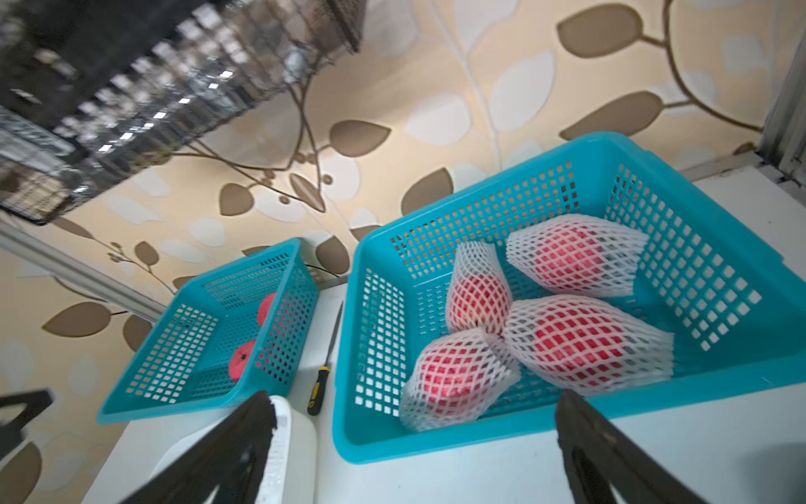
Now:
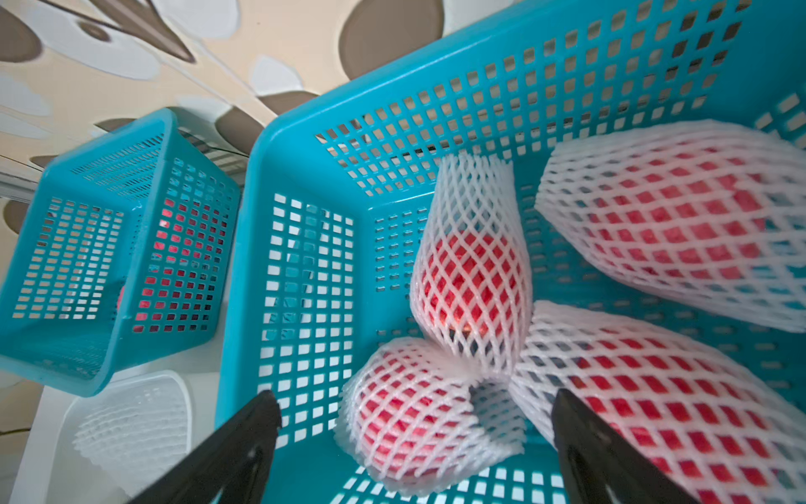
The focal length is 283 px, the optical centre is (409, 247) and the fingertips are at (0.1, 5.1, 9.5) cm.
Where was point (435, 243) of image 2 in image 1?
[460, 282]
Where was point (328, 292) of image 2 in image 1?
[391, 331]
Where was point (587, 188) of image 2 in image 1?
[533, 247]
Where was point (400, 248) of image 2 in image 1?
[434, 307]
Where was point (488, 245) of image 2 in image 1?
[489, 279]
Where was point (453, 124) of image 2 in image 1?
[460, 230]
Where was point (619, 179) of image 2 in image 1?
[544, 240]
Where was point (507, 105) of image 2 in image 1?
[486, 219]
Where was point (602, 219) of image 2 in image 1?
[540, 260]
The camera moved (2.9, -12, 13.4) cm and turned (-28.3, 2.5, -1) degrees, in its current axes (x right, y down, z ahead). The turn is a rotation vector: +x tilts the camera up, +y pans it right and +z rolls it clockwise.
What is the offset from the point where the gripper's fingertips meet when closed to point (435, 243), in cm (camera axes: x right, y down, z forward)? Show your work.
Match in image 1: (460, 282)
Lens distortion: small
Without the rotation = (460, 282) rotated by (28.3, -2.5, 1) degrees = (451, 138)
Disparity in y = 138 - 243 = -105 px
Pixels from centre = 138 - 247 = -109 px
Depth = (focal length * move down - pixels from centre * move ahead) / disparity = (283 * (-12) - (-109) * 13.4) / (-105) = (-3396 - (-1460.6)) / (-105) = -1935.4 / (-105) = 18.4 cm
Right of the camera = (x - centre x) * depth / focal length = (435 - 409) * 18.4 / 283 = 1.7 cm
Down from the camera = (y - centre y) * depth / focal length = (243 - 247) * 18.4 / 283 = -0.3 cm
Offset = (right, down, depth) - fingertips = (1.7, -0.3, 18.4) - (0.1, 5.1, 9.5) = (1.6, -5.4, 8.9) cm
Would closing now pinch that exact spot? no
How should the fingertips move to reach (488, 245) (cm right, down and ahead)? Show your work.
Match in image 1: (489, 279)
Lens distortion: small
Without the rotation = (489, 279) rotated by (28.3, -2.5, 1) degrees = (481, 135)
Disparity in y = 135 - 245 = -110 px
Pixels from centre = 135 - 247 = -112 px
Depth = (focal length * move down - pixels from centre * move ahead) / disparity = (283 * (-12) - (-112) * 13.4) / (-110) = (-3396 - (-1500.8)) / (-110) = -1895.2 / (-110) = 17.2 cm
Right of the camera = (x - centre x) * depth / focal length = (488 - 409) * 17.2 / 283 = 4.8 cm
Down from the camera = (y - centre y) * depth / focal length = (245 - 247) * 17.2 / 283 = -0.1 cm
Offset = (right, down, depth) - fingertips = (4.8, -0.1, 17.2) - (0.1, 5.1, 9.5) = (4.7, -5.2, 7.7) cm
Would closing now pinch that exact spot? no
